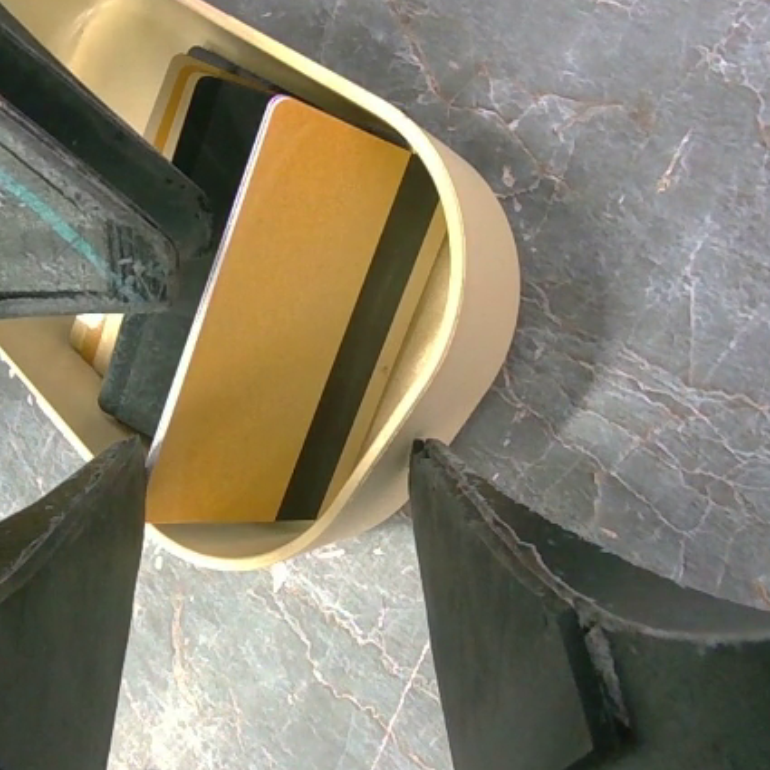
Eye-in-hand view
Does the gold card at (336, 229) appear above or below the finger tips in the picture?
Above
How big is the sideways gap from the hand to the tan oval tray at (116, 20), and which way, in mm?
51 millimeters left
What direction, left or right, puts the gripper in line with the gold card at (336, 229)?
Right
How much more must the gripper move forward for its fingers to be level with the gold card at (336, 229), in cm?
Approximately 3.7 centimeters
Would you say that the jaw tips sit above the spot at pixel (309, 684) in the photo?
Yes
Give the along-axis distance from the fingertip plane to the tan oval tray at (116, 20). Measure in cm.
Approximately 15.3 centimeters
